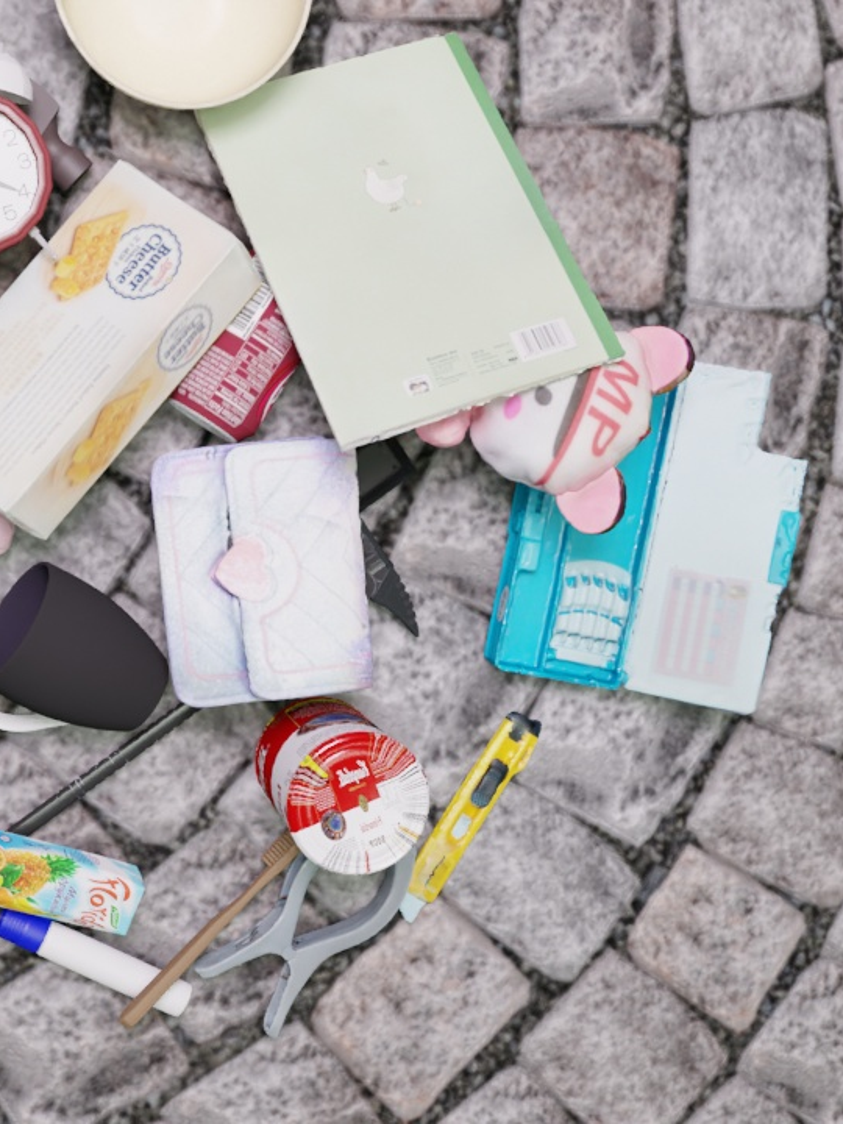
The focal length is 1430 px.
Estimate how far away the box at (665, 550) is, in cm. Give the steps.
Opposite edges: (696, 364), (636, 693)
Actual span parallel to the image plane: about 22.2 cm
Apparent span = sqrt((696 - 636)^2 + (693 - 364)^2) = 334 px
Distance from the camera = focal length * actual span / apparent span = 1430 * 22.2 / 334 = 95.0 cm
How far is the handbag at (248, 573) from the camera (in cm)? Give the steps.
Opposite edges: (250, 441), (276, 701)
Actual span parallel to the image plane: about 16.0 cm
Apparent span = sqrt((276 - 250)^2 + (701 - 441)^2) = 261 px
Distance from the camera = focal length * actual span / apparent span = 1430 * 16.0 / 261 = 87.7 cm
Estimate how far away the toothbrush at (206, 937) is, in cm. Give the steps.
Opposite edges: (293, 839), (124, 1026)
Actual span parallel to the image plane: about 16.4 cm
Apparent span = sqrt((293 - 124)^2 + (1026 - 839)^2) = 252 px
Distance from the camera = focal length * actual span / apparent span = 1430 * 16.4 / 252 = 93.1 cm
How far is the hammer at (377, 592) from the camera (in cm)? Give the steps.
Opposite edges: (22, 833), (376, 537)
Actual span parallel to the image plane: about 29.9 cm
Apparent span = sqrt((376 - 22)^2 + (833 - 537)^2) = 461 px
Distance from the camera = focal length * actual span / apparent span = 1430 * 29.9 / 461 = 92.7 cm
